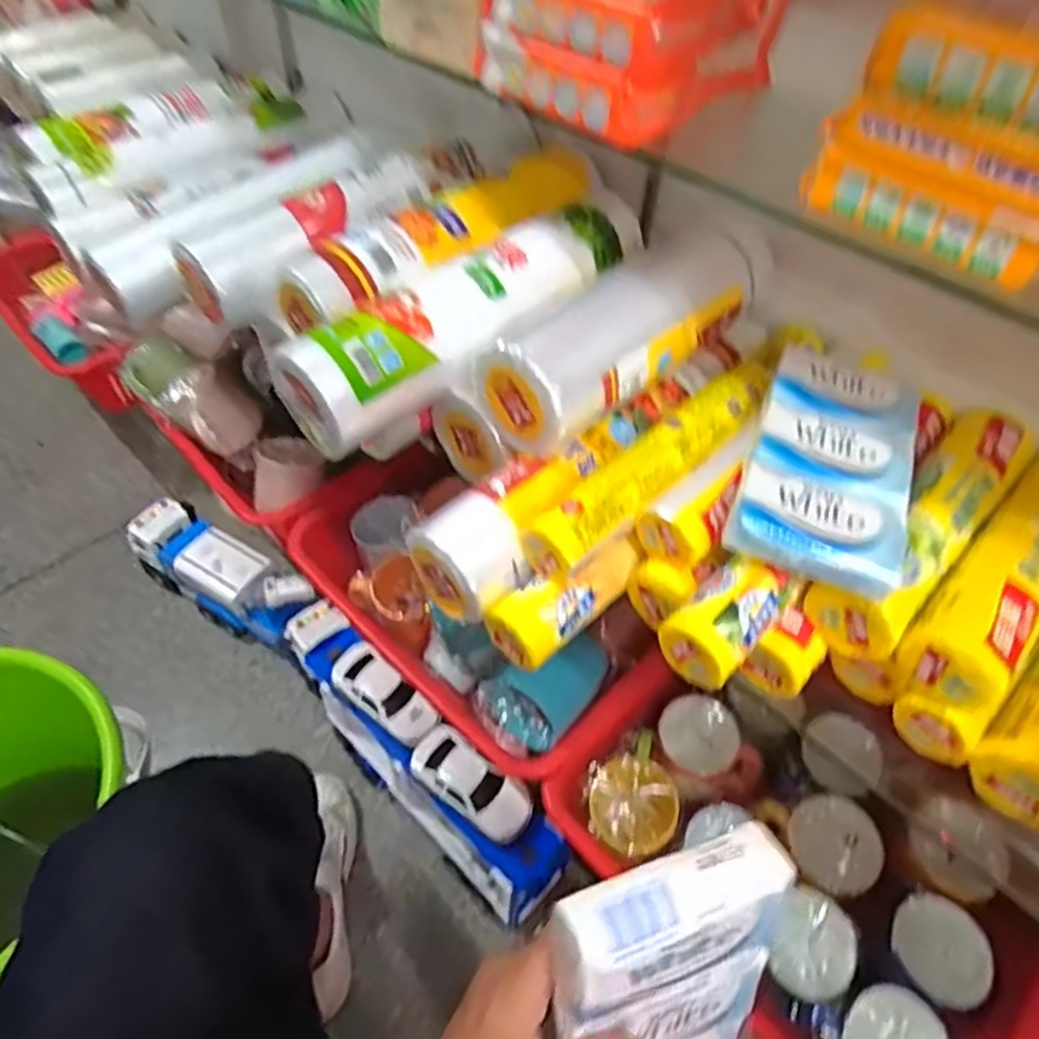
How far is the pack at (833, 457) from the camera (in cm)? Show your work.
Opposite edges: (870, 371), (805, 578)
True size ≈ 13.4 cm
Size in the image = sqrt((870 - 805)^2 + (578 - 371)^2) = 217 px
Focal length ≈ 720 px
Distance from the camera = focal length * true size / size in the image = 720 * 13.4 / 217 = 44.5 cm
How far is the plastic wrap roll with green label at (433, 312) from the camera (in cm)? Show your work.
Opposite edges: (290, 416), (641, 235)
True size ≈ 29.2 cm
Size in the image = sqrt((641 - 290)^2 + (416 - 235)^2) = 395 px
Distance from the camera = focal length * true size / size in the image = 720 * 29.2 / 395 = 53.2 cm
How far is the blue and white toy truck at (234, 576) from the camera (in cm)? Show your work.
Opposite edges: (130, 520), (288, 622)
True size ≈ 27.1 cm
Size in the image = sqrt((288 - 130)^2 + (622 - 520)^2) = 188 px
Distance from the camera = focal length * true size / size in the image = 720 * 27.1 / 188 = 103.8 cm
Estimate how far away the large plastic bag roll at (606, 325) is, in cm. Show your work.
Opposite edges: (494, 420), (765, 240)
True size ≈ 24.4 cm
Size in the image = sqrt((765 - 494)^2 + (420 - 240)^2) = 325 px
Distance from the camera = focal length * true size / size in the image = 720 * 24.4 / 325 = 54.1 cm
